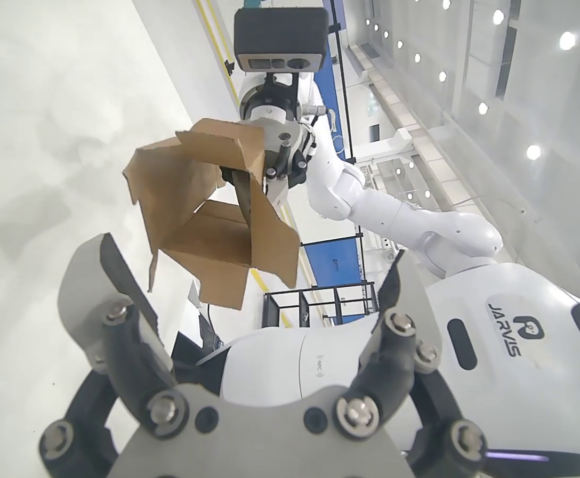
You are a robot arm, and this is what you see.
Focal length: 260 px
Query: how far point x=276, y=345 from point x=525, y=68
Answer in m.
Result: Best guess: 4.80 metres.
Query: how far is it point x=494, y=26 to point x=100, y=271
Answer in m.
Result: Somewhere around 5.37 metres.
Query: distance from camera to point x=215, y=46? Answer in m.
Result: Somewhere near 2.50 metres.
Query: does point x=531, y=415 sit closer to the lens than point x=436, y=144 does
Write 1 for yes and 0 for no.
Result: 1
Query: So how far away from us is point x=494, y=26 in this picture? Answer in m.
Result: The depth is 3.47 metres.
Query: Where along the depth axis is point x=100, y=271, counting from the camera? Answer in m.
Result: Depth: 0.08 metres.
